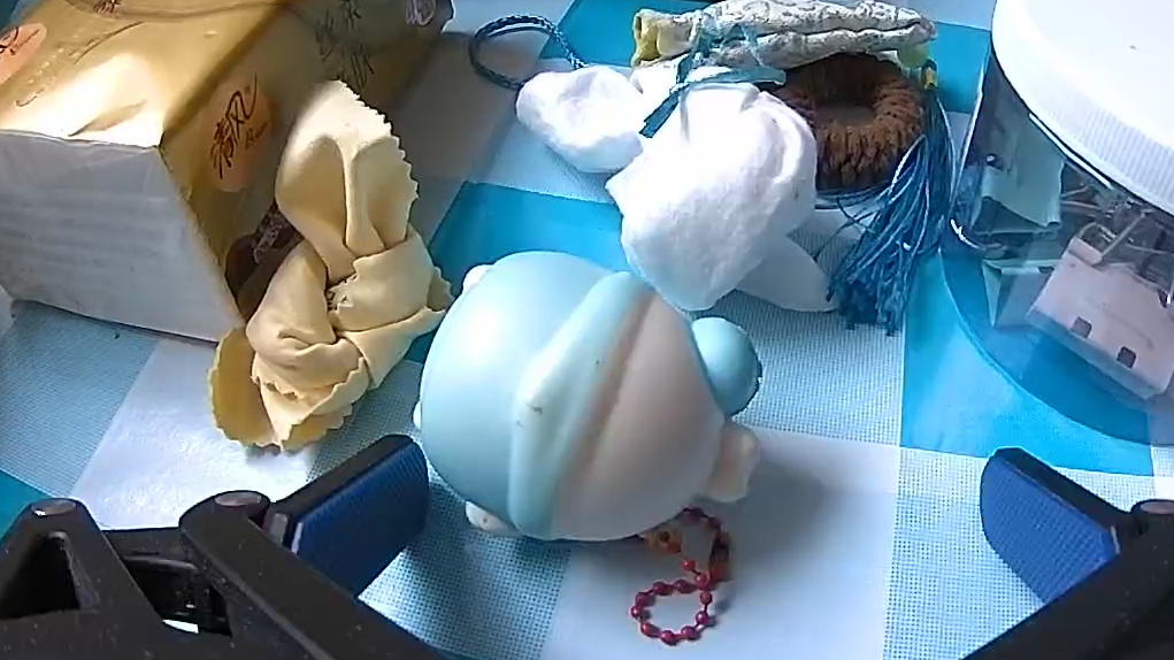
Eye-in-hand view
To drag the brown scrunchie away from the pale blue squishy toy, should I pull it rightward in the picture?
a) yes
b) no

a

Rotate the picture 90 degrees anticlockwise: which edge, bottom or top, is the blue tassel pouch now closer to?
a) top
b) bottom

a

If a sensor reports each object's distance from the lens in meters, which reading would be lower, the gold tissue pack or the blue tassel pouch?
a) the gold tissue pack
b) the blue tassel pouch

a

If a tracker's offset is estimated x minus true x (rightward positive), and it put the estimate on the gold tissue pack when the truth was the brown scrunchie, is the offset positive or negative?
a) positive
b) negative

b

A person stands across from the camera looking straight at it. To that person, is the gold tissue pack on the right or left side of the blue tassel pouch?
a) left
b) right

b

